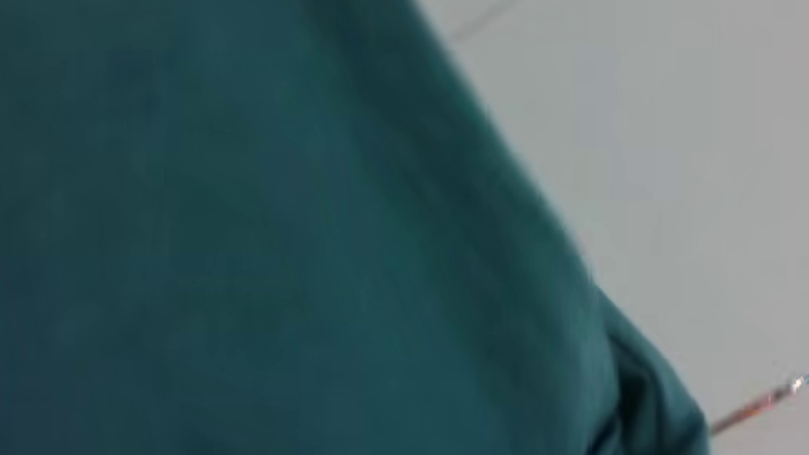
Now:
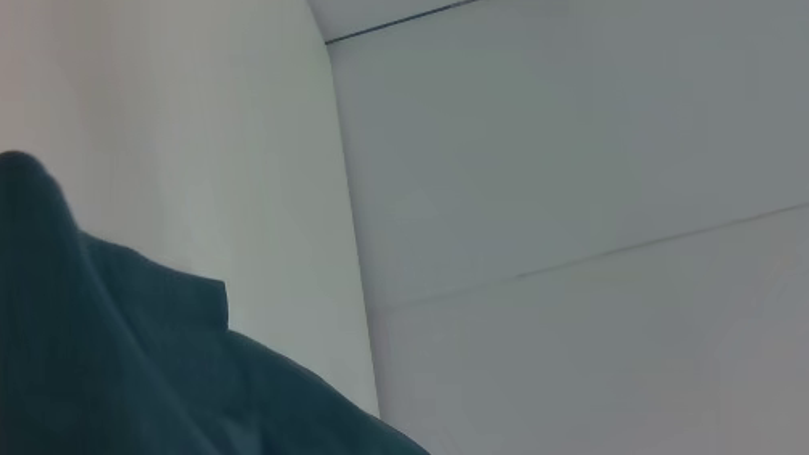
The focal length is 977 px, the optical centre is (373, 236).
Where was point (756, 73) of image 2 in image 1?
out of view
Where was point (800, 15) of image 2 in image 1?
out of view
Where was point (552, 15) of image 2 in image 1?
out of view
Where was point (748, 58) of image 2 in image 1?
out of view
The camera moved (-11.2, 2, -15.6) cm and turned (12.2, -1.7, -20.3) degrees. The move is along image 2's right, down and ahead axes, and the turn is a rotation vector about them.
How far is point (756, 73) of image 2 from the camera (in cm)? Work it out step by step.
Match in image 1: out of view, so can't triangulate
Estimated depth ~ 100.9 cm
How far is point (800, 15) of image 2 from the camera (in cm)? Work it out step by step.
Match in image 1: out of view, so can't triangulate
Estimated depth ~ 102.7 cm
